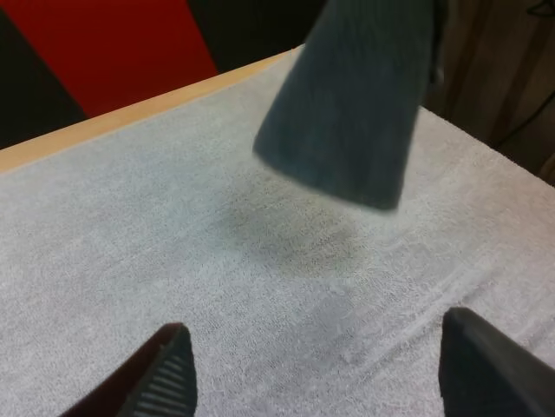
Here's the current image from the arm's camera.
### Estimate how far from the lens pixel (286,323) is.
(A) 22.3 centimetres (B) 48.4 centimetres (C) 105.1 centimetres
B

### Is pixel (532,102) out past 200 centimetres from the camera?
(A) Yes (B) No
B

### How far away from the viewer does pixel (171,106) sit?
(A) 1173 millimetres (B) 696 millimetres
B

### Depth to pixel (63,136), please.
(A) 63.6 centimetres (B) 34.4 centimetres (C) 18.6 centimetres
A

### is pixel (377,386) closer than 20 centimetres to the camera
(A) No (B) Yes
A

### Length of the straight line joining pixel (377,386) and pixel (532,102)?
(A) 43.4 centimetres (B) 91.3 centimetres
B

